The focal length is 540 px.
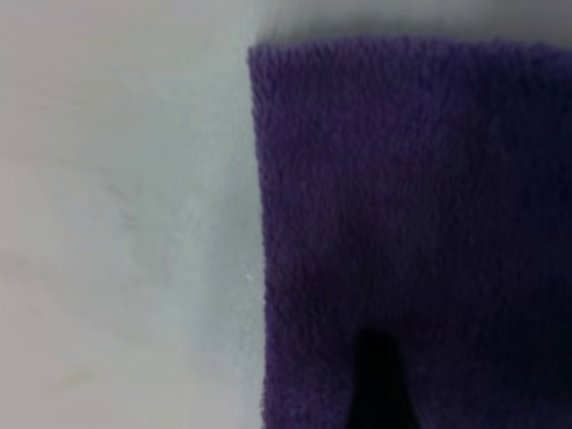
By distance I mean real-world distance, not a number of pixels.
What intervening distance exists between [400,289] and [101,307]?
75 millimetres

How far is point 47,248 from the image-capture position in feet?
0.447

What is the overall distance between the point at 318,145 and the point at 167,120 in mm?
35

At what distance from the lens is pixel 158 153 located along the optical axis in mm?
128

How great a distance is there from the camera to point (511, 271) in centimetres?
12.3

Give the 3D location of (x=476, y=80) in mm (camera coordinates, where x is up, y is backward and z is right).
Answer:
(29, -116, 42)

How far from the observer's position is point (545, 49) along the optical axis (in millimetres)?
113

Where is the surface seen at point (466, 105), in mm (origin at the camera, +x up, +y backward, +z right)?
(24, -118, 40)

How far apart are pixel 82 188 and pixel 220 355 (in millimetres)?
55

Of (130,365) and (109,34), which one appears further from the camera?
(130,365)

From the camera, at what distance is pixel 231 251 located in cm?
13.5

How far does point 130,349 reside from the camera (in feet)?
0.472

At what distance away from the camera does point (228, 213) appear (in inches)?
5.19

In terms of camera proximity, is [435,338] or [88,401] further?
[88,401]

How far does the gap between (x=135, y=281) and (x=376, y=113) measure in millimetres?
72

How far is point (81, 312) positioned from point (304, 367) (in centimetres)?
5.9

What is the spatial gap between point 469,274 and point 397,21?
2.28 inches

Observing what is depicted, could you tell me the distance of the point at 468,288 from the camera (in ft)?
0.408

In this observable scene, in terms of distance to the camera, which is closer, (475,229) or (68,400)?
(475,229)

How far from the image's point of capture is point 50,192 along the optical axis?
13.2cm

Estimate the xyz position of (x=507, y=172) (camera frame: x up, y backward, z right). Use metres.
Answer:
(0.010, -0.120, 0.049)
